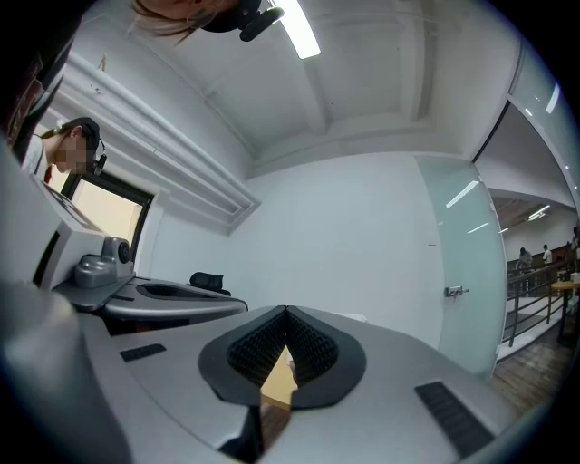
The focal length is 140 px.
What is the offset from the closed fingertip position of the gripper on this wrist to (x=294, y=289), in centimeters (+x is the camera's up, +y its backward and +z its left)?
(-48.1, -121.4, -6.6)

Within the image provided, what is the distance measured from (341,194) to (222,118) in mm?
2080

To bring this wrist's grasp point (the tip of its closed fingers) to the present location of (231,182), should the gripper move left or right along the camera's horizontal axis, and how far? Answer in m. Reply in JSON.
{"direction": "left", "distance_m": 0.592}

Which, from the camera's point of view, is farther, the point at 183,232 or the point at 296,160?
the point at 296,160

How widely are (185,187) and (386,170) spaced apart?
2.233 m

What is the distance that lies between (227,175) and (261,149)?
1.519 metres

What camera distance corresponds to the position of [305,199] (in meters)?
1.540

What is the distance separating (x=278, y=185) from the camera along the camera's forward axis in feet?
5.798

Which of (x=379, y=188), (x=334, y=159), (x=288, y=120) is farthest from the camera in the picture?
(x=288, y=120)

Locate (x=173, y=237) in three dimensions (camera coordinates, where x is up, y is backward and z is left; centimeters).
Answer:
(-1.7, -118.2, 118.9)

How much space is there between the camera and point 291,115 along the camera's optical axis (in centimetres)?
174.3

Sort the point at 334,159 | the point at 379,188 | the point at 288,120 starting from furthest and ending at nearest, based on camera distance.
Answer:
the point at 288,120, the point at 334,159, the point at 379,188

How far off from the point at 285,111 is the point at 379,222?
206.6cm

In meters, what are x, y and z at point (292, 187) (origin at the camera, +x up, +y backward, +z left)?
(0.617, -1.666, -0.051)

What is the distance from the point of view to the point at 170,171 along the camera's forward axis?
3.578 ft

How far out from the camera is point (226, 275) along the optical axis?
5.657 feet

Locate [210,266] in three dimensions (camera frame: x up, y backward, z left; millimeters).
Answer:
(-390, -1590, 985)

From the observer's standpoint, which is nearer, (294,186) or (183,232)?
(183,232)

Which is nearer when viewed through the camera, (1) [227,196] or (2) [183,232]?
(2) [183,232]

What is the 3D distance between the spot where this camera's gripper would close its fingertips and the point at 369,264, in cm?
125.5

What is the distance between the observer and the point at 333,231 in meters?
1.322

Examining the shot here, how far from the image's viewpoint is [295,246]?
1.436m

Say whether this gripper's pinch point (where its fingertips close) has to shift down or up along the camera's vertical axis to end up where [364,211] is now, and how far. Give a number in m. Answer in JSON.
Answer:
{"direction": "up", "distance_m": 0.296}

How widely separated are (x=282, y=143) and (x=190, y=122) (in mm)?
1488

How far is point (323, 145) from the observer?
1.853m

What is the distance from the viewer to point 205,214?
5.078ft

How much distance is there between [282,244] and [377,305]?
1109mm
